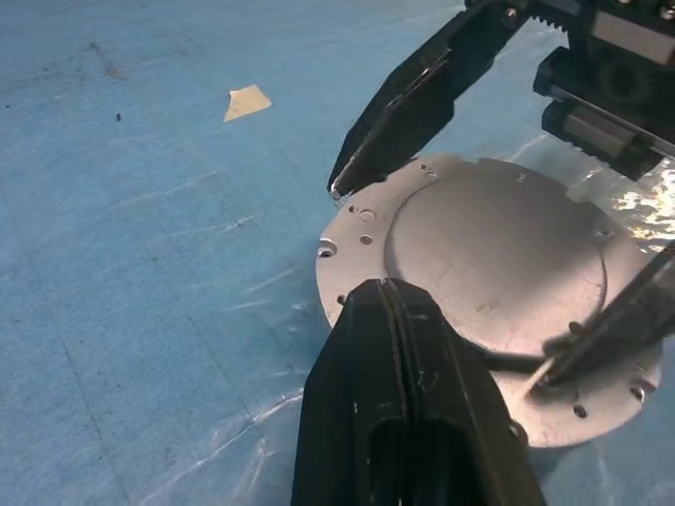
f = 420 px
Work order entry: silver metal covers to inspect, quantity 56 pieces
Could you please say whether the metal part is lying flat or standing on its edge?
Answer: Lying flat
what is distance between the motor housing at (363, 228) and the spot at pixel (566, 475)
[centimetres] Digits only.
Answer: 9.5
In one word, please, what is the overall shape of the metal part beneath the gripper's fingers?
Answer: Round
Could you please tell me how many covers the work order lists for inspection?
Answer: The work order lists 56 pieces for inspection.
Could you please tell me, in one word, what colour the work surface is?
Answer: Blue
